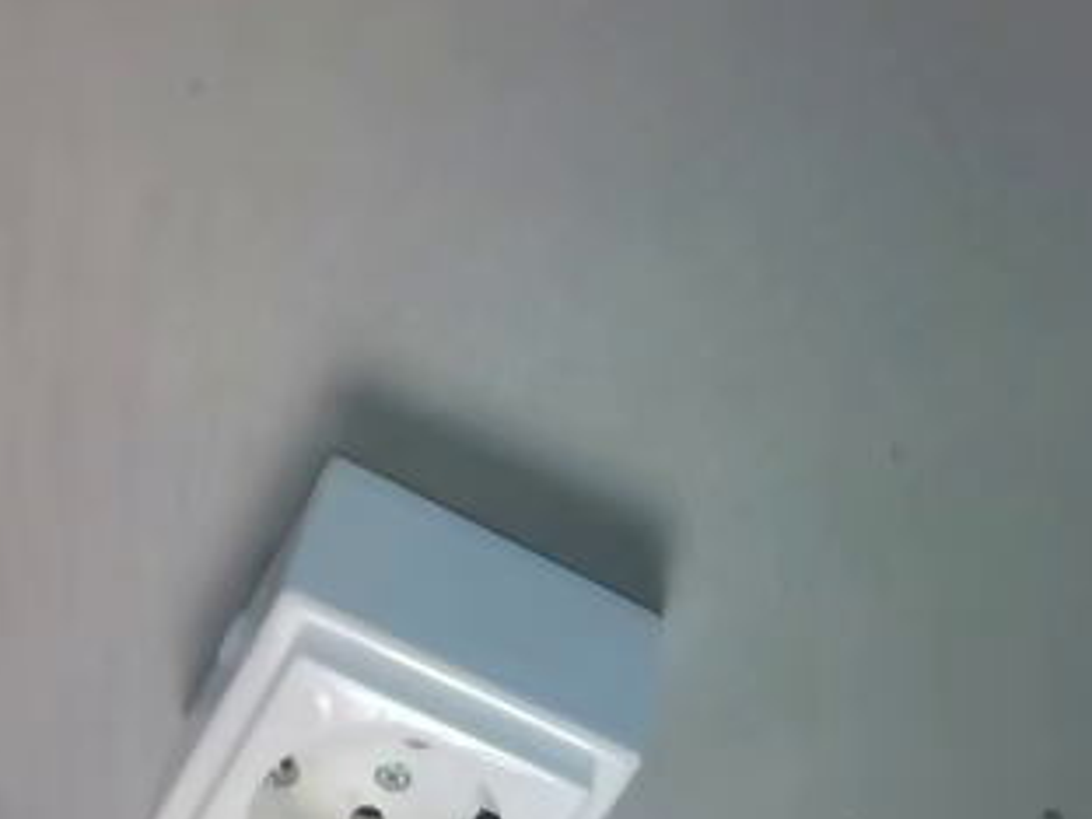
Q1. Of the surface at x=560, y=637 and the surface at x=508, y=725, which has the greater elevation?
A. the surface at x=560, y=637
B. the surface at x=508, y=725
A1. B.

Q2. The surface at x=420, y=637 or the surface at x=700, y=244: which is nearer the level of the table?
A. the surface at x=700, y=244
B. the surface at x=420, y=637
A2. A.

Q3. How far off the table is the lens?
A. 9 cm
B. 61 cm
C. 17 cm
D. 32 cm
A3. D.

